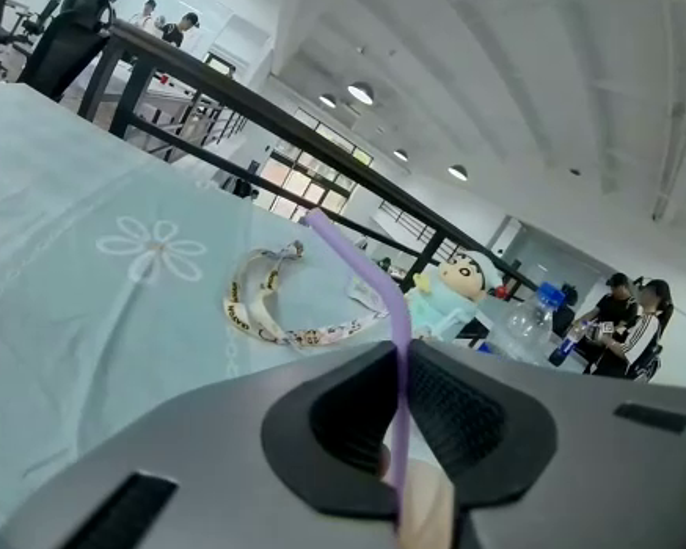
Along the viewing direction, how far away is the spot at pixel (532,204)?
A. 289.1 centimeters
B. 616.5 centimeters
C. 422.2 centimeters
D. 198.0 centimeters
C

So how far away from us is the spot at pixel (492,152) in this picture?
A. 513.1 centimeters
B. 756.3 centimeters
A

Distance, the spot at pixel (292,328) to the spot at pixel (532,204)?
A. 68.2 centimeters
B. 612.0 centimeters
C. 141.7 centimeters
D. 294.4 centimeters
B

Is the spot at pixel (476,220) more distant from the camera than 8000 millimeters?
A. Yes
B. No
B

